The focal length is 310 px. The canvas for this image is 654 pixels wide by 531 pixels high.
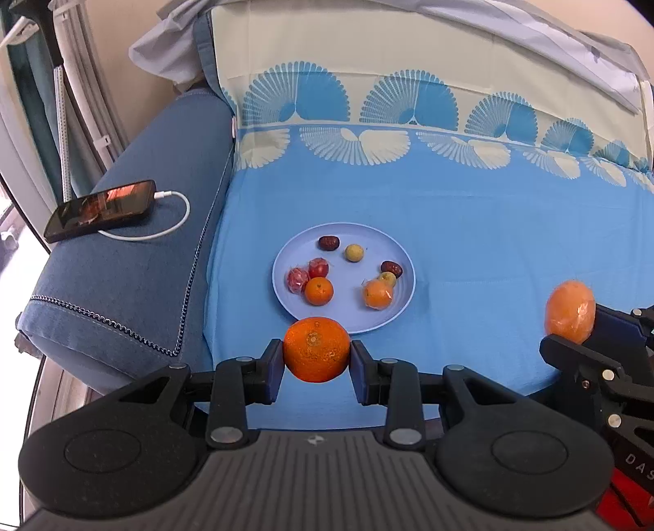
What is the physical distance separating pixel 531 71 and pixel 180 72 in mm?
985

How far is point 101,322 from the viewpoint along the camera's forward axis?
0.241 meters

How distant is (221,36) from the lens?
549 millimetres

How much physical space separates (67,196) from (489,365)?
3.067ft

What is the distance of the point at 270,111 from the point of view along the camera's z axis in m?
0.672

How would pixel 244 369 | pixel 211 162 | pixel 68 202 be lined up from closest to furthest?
pixel 244 369
pixel 68 202
pixel 211 162

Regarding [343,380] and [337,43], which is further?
[337,43]

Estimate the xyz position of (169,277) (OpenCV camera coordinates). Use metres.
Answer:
(-0.185, 0.006, 0.342)

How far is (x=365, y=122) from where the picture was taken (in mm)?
717

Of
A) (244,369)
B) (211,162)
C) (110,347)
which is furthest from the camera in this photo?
(211,162)

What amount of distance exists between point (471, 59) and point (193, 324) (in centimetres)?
88.0

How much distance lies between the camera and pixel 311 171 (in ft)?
2.101

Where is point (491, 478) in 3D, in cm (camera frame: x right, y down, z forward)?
(3.3, 4.0, 4.1)

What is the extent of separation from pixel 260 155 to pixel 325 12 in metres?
0.405

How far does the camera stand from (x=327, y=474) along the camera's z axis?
0.162 feet

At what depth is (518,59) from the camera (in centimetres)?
55.9

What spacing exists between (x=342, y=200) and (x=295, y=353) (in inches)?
18.82

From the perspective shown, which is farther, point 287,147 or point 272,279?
point 287,147

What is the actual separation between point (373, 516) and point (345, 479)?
0.011 m

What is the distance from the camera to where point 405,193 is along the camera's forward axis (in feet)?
1.907

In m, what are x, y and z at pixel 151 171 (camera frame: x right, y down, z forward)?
(-0.253, -0.154, 0.393)

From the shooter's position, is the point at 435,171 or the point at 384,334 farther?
the point at 435,171

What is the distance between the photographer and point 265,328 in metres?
0.394
